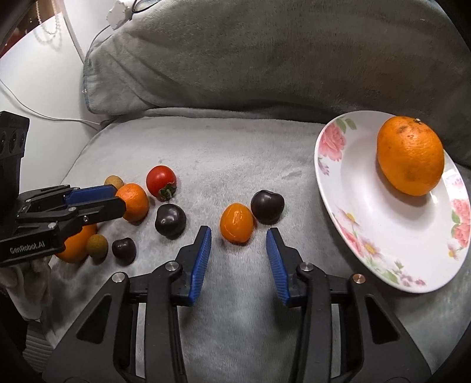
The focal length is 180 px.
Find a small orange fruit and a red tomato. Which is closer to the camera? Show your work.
Small orange fruit: pixel (236, 225), depth ≈ 12.1 cm
Red tomato: pixel (161, 181), depth ≈ 15.8 cm
Comparison: 12.1 < 15.8
Closer: small orange fruit
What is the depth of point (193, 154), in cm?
20.2
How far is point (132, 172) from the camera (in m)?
0.21
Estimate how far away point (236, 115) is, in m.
0.23
